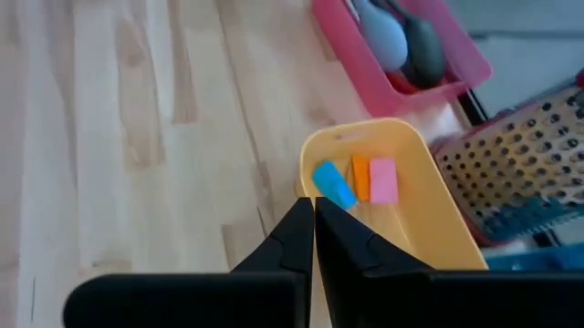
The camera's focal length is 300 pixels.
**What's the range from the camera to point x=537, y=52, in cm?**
The camera is 204.7 centimeters from point x=537, y=52.

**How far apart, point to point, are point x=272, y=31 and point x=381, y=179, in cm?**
Approximately 27.1 centimeters.

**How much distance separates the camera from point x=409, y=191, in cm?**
Its depth is about 36.2 centimeters.

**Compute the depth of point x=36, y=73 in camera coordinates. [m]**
Close to 0.336 meters.

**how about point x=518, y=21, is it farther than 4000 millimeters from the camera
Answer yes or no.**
No.

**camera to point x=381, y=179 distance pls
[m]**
That's 0.361 meters.

